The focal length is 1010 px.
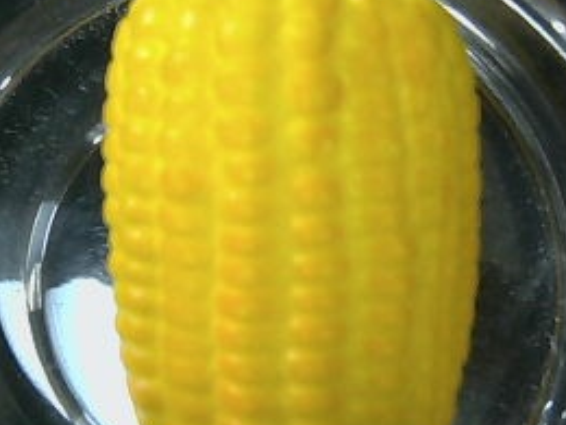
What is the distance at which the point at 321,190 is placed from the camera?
0.449 ft

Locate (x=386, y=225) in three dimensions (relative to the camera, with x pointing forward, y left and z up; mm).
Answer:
(139, -14, -2)

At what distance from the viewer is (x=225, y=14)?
13.7cm

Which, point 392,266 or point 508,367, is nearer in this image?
point 392,266

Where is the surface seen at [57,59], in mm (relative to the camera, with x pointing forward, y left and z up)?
(287, 65, 44)

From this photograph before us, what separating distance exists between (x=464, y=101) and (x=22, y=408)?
206mm

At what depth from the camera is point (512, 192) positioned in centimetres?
29.3

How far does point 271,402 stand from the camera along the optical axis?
0.141 metres

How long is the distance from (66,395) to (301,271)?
0.197m

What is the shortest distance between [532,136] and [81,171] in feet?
0.442

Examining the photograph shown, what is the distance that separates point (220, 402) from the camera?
0.473 feet

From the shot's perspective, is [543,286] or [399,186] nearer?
[399,186]

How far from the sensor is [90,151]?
31.1cm

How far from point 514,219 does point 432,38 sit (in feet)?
0.538

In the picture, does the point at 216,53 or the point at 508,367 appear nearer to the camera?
the point at 216,53

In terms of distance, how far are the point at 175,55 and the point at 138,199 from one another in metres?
0.021

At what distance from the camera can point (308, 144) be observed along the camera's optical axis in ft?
0.445

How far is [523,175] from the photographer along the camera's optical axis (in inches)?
11.25

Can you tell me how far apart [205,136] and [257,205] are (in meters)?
0.012

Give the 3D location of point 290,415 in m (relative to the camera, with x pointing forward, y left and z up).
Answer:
(0.141, -0.001, -0.028)

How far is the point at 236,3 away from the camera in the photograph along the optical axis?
13.7cm
